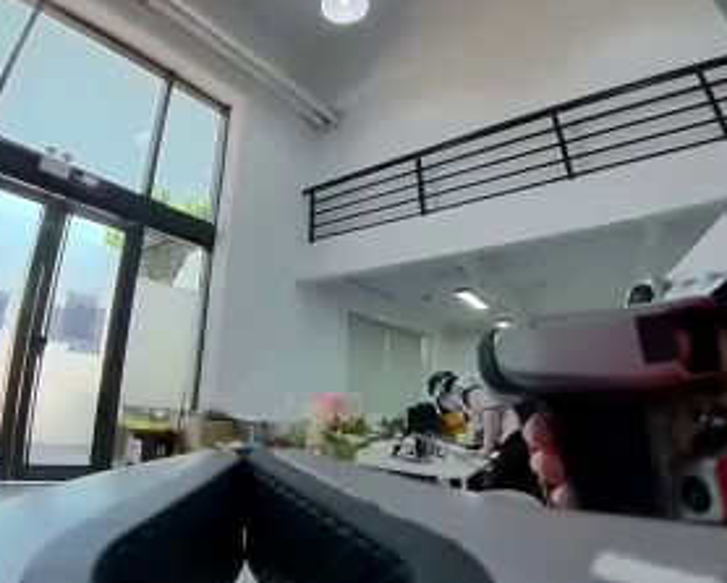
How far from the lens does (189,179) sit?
13.293 ft

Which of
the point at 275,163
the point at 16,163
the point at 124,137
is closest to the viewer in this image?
the point at 16,163

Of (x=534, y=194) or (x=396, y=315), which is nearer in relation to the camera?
(x=534, y=194)

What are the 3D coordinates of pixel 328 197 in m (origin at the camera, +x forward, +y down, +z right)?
(5.199, -1.259, -0.443)

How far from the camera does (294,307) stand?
16.263ft

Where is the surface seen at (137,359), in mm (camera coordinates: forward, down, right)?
(3271, 683, -2081)

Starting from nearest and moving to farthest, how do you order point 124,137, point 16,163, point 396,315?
point 16,163 < point 124,137 < point 396,315

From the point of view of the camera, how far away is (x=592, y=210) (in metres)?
3.647

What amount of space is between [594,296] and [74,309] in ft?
24.002

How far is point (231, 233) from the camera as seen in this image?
415.1 cm

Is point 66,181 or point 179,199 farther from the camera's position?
point 179,199

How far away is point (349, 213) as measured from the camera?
196.92 inches

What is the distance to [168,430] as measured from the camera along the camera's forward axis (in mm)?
3290

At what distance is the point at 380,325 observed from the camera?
6.875 m

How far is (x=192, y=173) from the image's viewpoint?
161.40 inches

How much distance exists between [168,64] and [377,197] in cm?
299.7

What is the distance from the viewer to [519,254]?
16.039 ft

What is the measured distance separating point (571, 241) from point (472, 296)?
5.072 feet

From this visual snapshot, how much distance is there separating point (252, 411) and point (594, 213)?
3.956 m

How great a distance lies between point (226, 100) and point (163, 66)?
93.8 centimetres

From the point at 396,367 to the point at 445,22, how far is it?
5.530 m

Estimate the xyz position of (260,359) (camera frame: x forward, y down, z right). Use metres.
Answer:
(4.333, 0.785, -1.139)

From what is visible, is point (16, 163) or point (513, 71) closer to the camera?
point (16, 163)
